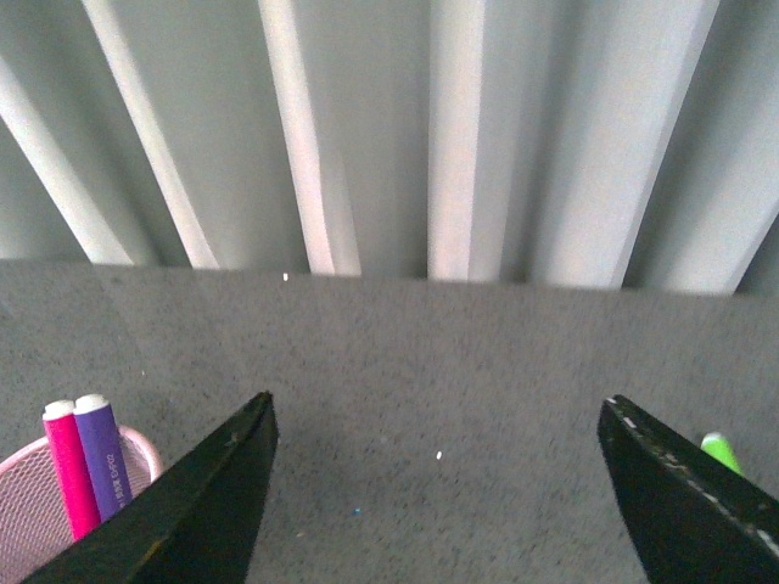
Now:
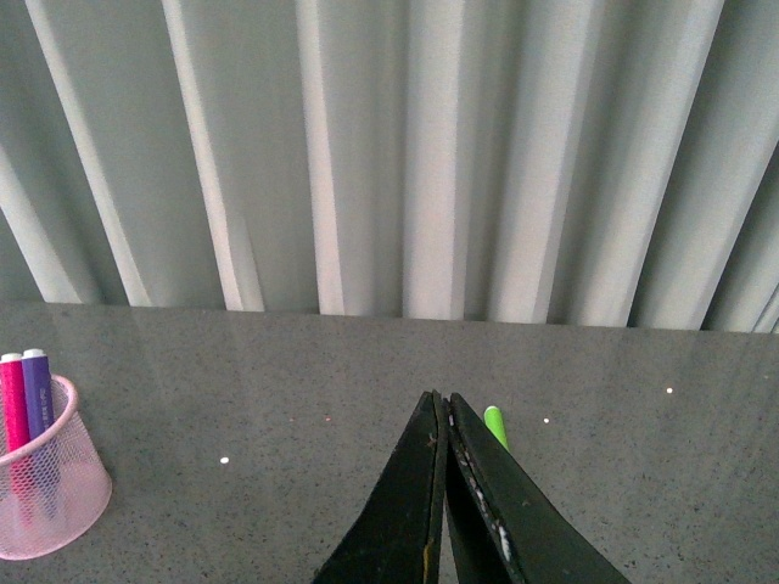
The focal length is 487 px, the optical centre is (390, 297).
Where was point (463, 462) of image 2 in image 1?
on the gripper
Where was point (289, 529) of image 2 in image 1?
out of view
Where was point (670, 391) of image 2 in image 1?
out of view
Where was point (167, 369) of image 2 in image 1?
[251, 361]
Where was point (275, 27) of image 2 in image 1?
out of view
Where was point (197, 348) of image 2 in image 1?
[284, 331]
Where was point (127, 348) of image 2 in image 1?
[197, 330]
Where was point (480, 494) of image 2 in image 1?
on the gripper
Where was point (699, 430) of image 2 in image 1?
out of view
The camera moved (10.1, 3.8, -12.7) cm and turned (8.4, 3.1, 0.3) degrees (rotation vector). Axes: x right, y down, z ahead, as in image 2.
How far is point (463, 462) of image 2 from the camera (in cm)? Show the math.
In image 1: it moves with the camera, so can't triangulate
Estimated depth ≈ 7.6 cm
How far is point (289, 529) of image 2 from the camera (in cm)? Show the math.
In image 1: out of view, so can't triangulate
Estimated depth ≈ 36.0 cm
